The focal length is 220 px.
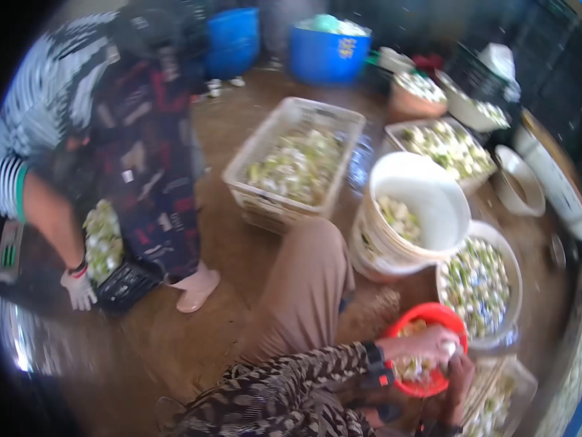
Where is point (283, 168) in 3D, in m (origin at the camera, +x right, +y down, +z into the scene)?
(-0.028, -0.180, 0.792)

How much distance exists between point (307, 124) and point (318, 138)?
0.565 ft

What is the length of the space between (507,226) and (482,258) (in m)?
0.590

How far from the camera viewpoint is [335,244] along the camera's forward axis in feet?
1.310

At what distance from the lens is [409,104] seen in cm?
89.1

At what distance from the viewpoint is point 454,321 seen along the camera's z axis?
47.1 centimetres

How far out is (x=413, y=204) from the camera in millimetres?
722

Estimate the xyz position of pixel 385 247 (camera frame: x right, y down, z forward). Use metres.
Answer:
(0.237, 0.074, 0.525)

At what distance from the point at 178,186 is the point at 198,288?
0.460m

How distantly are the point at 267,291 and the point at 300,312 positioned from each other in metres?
0.079

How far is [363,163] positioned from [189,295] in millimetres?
990

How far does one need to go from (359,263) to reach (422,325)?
30.9 centimetres

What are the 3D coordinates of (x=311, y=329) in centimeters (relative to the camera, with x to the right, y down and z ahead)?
(3.3, 20.9, 38.3)

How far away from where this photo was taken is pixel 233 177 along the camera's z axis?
72.5cm

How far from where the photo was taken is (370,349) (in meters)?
0.326

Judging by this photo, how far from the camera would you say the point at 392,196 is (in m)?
0.762

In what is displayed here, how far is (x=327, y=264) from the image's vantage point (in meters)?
0.383

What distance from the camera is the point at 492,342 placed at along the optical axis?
491mm
